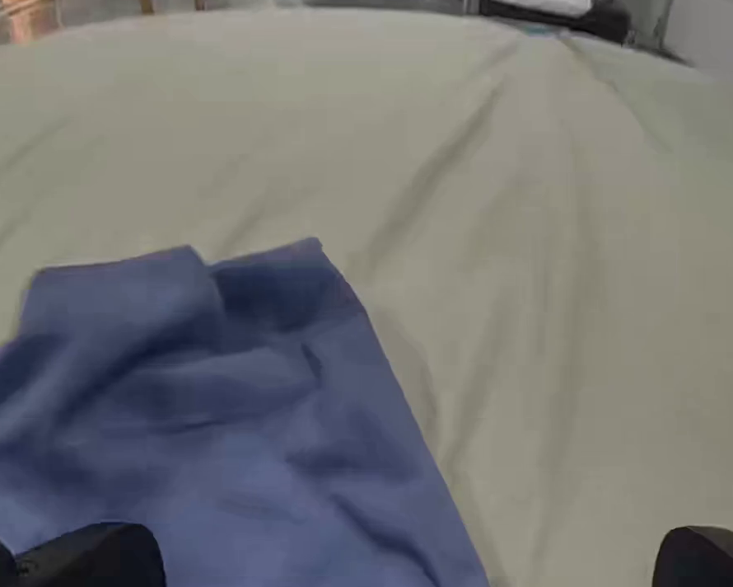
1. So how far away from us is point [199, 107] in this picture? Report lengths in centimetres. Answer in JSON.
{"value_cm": 39.3}
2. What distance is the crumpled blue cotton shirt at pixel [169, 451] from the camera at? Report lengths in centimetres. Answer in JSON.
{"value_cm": 17.2}
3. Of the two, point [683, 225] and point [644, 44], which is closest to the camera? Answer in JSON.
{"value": "point [683, 225]"}
